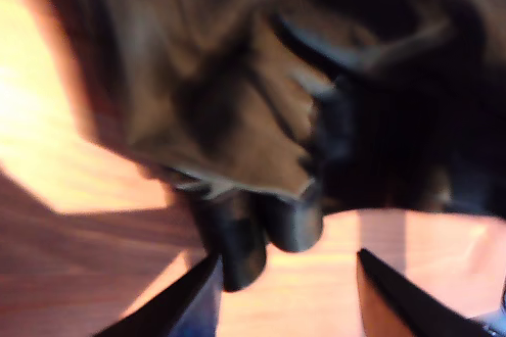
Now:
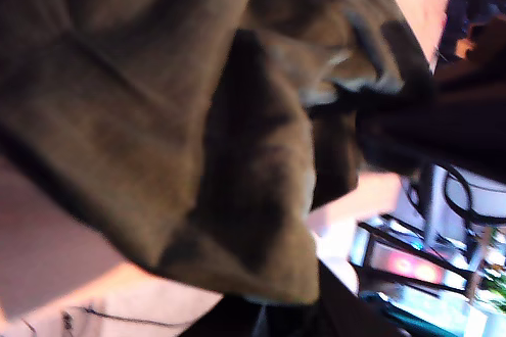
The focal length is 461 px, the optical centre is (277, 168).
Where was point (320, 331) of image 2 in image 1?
on the gripper
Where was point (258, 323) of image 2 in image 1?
on the gripper
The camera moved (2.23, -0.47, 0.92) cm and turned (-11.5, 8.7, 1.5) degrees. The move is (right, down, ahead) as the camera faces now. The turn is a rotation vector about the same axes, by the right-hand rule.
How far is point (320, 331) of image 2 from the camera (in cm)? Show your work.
Match in image 1: it moves with the camera, so can't triangulate
Depth by eye ≈ 9.7 cm
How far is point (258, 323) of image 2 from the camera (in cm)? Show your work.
Match in image 1: it moves with the camera, so can't triangulate
Depth by eye ≈ 9.3 cm
